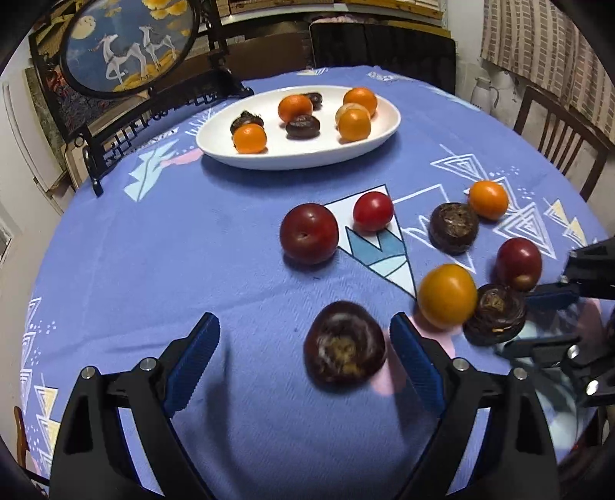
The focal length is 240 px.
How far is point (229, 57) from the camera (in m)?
0.824
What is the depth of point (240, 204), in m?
0.207
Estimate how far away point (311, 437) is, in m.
0.094
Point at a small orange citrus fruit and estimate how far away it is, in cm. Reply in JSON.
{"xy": [248, 137], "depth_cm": 22.0}
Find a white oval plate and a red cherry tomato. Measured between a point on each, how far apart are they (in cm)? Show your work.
White oval plate: pixel (285, 155), depth: about 18.1 cm
Red cherry tomato: pixel (372, 212), depth: about 15.7 cm
Gap in the image plane: about 8.1 cm
Depth gap = 18.1 - 15.7 = 2.4 cm
Straight-line distance = sqrt(gap in the image plane^2 + depth gap^2) = sqrt(8.1^2 + 2.4^2) = 8.4 cm
